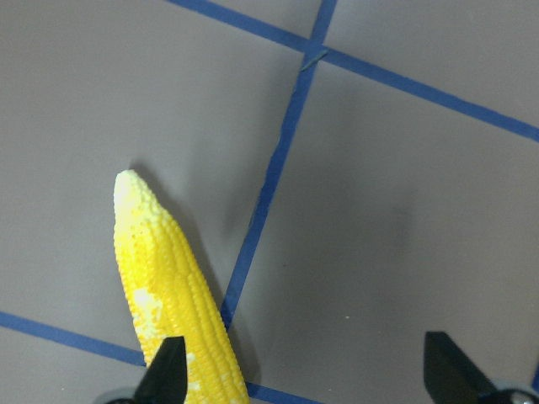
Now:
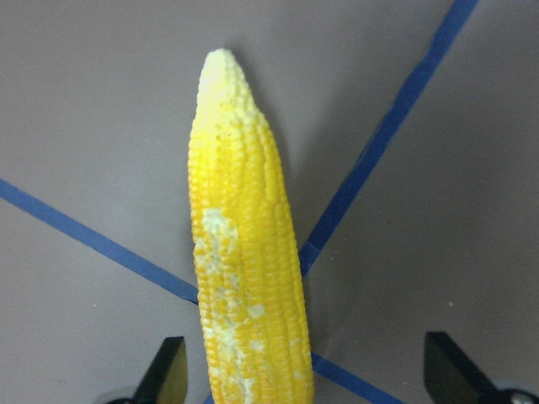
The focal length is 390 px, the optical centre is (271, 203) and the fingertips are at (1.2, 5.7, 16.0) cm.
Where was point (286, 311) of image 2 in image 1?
[213, 353]
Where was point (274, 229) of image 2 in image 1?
[189, 293]
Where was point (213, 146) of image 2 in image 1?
[131, 243]
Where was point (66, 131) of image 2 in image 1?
[14, 251]
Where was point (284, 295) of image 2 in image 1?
[208, 341]
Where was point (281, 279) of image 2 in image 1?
[204, 329]
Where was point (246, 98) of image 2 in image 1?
[150, 202]
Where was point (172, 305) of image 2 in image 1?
[128, 373]
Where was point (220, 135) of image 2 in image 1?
[134, 234]
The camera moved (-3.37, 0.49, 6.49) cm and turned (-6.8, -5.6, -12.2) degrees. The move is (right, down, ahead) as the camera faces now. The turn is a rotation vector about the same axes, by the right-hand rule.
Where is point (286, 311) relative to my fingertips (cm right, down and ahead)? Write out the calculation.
In image 1: (213, 353)
Lens distortion: small
Without the rotation = (213, 353) rotated by (6.8, 5.6, 12.2) degrees = (229, 290)
Parallax in x = 229 - 286 = -57 px
Pixels from centre = 229 - 271 = -42 px
Depth = (focal length · move right - pixels from centre · move ahead) / parallax = (390 · (-3.37) - (-42) · 6.49) / (-57) = (-1314.3 - (-272.58)) / (-57) = -1041.72 / (-57) = 18.3 cm
Right of the camera = (x - centre x) · depth / focal length = (286 - 271) · 18.3 / 390 = 0.7 cm
Down from the camera = (y - centre y) · depth / focal length = (311 - 203) · 18.3 / 390 = 5.1 cm
Offset = (right, down, depth) - fingertips = (0.7, 5.1, 18.3) - (1.2, 5.7, 16.0) = (-0.5, -0.6, 2.3) cm
Between the fingers? no
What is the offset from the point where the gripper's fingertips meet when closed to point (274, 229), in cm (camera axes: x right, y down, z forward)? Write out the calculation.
In image 1: (189, 293)
Lens distortion: small
Without the rotation = (189, 293) rotated by (6.8, 5.6, 12.2) degrees = (217, 230)
Parallax in x = 217 - 274 = -57 px
Pixels from centre = 217 - 271 = -54 px
Depth = (focal length · move right - pixels from centre · move ahead) / parallax = (390 · (-3.37) - (-54) · 6.49) / (-57) = (-1314.3 - (-350.46)) / (-57) = -963.84 / (-57) = 16.9 cm
Right of the camera = (x - centre x) · depth / focal length = (274 - 271) · 16.9 / 390 = 0.1 cm
Down from the camera = (y - centre y) · depth / focal length = (229 - 203) · 16.9 / 390 = 1.1 cm
Offset = (right, down, depth) - fingertips = (0.1, 1.1, 16.9) - (1.2, 5.7, 16.0) = (-1.1, -4.6, 0.9) cm
Between the fingers? no
